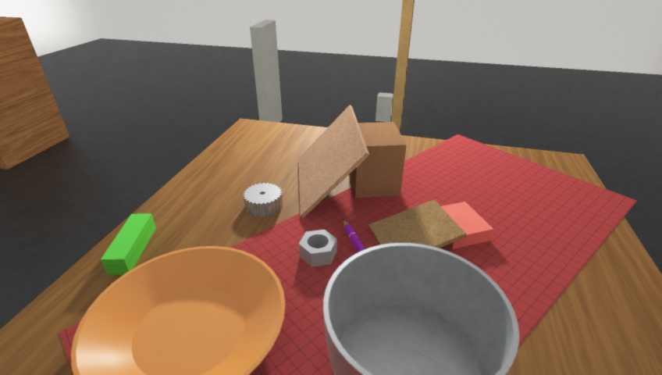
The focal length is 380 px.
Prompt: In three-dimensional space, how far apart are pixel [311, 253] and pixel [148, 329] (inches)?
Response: 5.7 in.

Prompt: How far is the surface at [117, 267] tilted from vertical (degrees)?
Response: 0°.

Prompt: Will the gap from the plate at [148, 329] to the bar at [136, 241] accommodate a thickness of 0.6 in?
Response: Yes.

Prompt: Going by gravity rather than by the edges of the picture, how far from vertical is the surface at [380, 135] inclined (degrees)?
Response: 90°.

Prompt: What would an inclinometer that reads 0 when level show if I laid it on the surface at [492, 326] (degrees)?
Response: 85°.

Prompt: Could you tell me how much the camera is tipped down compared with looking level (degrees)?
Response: 33°.

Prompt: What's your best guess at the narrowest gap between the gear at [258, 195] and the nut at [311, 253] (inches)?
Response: 2.5 in.

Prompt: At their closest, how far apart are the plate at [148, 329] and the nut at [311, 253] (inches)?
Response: 1.6 in.

